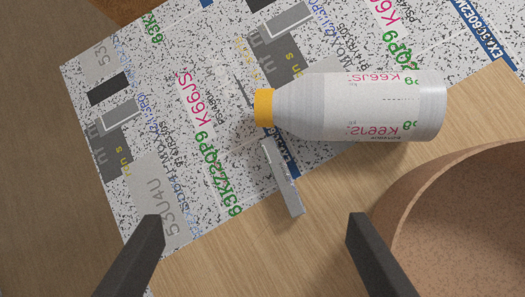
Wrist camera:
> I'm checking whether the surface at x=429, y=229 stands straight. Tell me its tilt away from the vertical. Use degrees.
90
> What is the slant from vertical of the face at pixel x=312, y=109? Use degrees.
73
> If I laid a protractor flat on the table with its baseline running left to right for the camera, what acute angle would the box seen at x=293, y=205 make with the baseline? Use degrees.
67
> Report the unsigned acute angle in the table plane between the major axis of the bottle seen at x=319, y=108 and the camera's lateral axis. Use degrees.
2
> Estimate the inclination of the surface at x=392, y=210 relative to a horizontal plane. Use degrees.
88
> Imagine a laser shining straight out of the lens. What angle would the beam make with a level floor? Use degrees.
79
